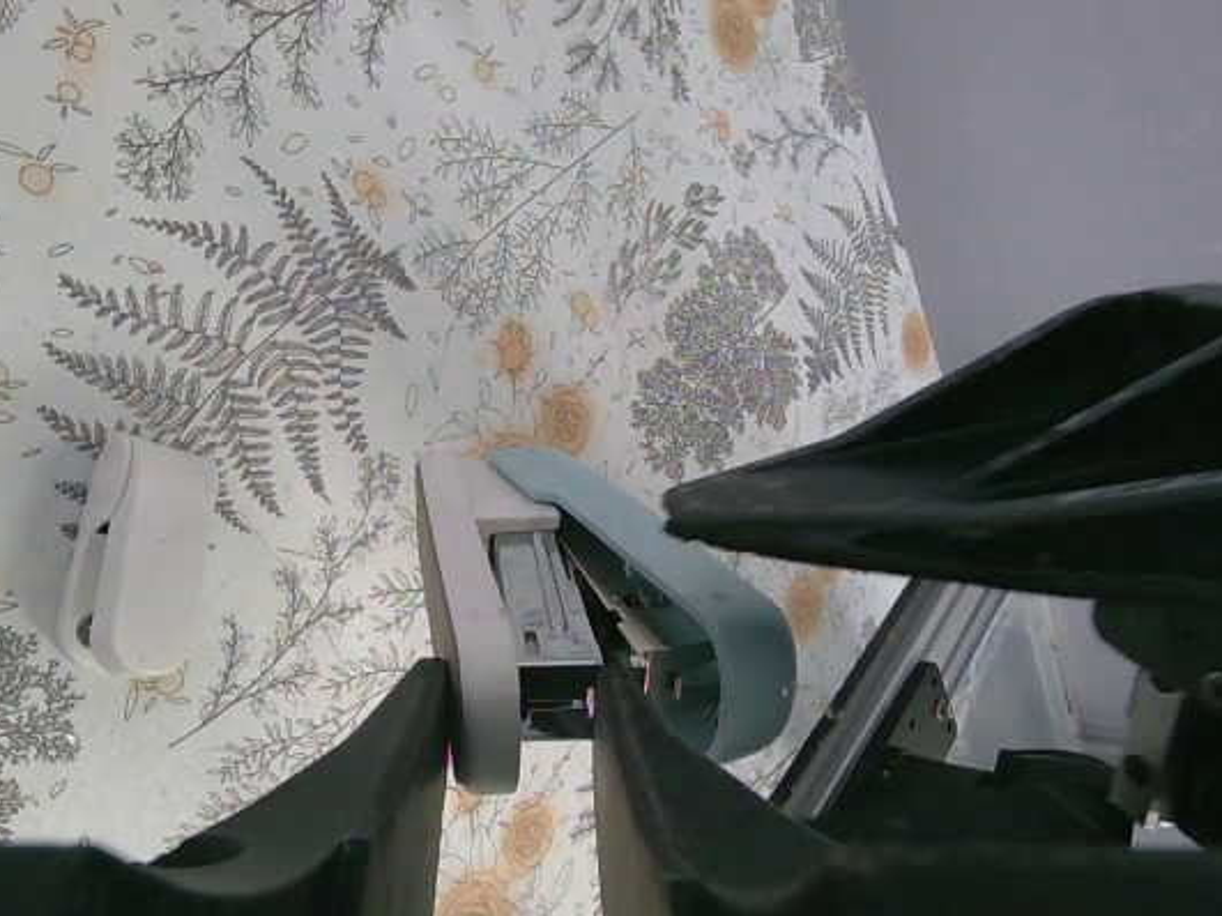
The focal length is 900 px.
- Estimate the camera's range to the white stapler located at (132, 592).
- It's about 0.225 m away.
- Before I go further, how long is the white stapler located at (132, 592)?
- Approximately 0.061 m.
